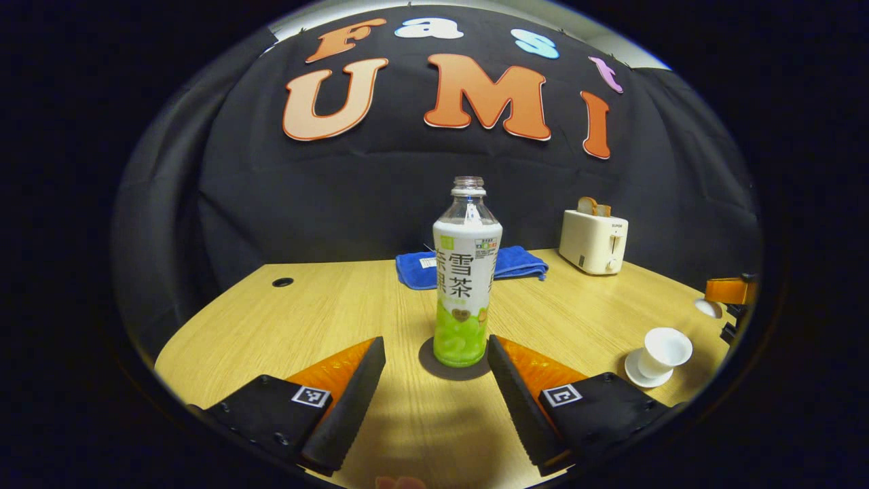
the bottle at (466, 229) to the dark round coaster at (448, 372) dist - 18.0 cm.
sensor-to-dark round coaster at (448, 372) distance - 20.8 cm.
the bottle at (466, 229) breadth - 5.0 cm.
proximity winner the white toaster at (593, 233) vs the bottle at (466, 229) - The bottle.
